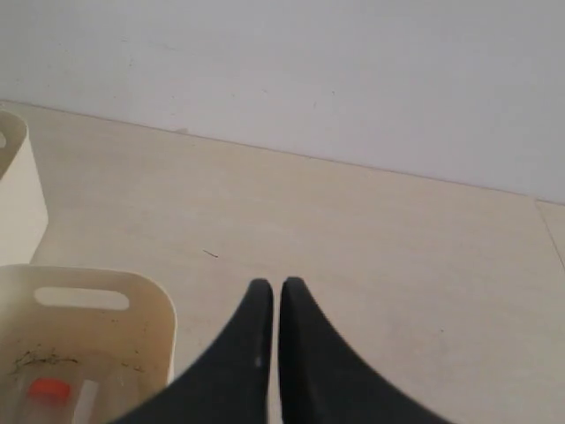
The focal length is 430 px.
<question>Estimate how far from the lens the point at <150, 232> is.</question>
<answer>0.566 m</answer>
<question>If you measured straight from the point at <40, 86> to the point at <161, 244> with a ruler, what would you get?</question>
<answer>0.370 m</answer>
<question>Can you estimate how far the point at <515, 23> is from the point at <298, 81>?</question>
<answer>0.278 m</answer>
<question>What's the distance from my viewpoint to the point at <298, 81>?</question>
<answer>0.628 m</answer>
<question>Tell me which of the point at <219, 325> and the point at <161, 244> sits nearer to the lens.</question>
<answer>the point at <219, 325></answer>
<question>By how much does the camera's distance to the point at <181, 142> exceed its distance to the point at <515, 23>?</question>
<answer>0.182 m</answer>
